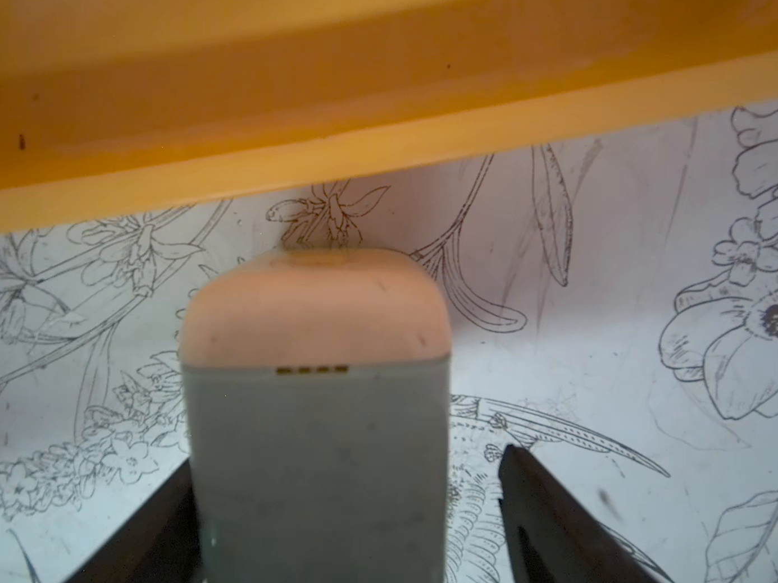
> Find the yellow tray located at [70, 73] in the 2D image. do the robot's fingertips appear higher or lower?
lower
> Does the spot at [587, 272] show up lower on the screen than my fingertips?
no
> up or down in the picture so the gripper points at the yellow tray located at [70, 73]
up
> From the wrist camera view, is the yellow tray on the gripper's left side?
yes
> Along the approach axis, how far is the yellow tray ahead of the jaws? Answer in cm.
around 8.8 cm
